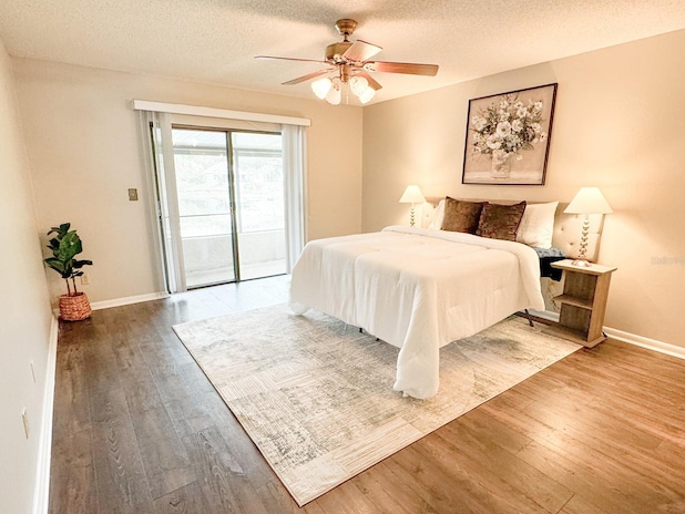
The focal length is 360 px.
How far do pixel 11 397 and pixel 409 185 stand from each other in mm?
4347

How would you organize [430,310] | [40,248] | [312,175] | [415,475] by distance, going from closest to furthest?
[415,475], [430,310], [40,248], [312,175]

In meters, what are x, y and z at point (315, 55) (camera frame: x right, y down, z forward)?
(-0.24, -1.76, 3.15)

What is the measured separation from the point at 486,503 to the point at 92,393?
2346 mm

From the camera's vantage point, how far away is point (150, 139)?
380 cm

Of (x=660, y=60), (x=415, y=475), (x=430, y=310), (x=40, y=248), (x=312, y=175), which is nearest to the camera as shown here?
(x=415, y=475)

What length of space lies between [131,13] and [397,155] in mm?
3421

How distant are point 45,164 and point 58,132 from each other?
325 millimetres

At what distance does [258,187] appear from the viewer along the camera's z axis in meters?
4.89

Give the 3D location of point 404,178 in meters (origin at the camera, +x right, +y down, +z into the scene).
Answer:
(0.84, -1.07, 4.95)

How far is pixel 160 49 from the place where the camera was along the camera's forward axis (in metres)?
2.96

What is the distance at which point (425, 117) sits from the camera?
453 centimetres

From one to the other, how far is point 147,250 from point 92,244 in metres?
0.52

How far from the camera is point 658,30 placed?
263 cm

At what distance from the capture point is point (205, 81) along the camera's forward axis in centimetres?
396

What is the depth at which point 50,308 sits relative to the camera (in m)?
3.36

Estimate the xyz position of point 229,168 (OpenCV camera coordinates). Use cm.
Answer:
(-142, -111, 450)

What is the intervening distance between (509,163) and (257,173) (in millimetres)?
3063

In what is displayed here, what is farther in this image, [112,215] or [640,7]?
[112,215]

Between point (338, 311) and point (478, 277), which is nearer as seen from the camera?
point (478, 277)

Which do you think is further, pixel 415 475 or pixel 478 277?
pixel 478 277

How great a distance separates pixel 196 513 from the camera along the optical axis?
4.78 ft

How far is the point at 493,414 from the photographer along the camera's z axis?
6.91ft
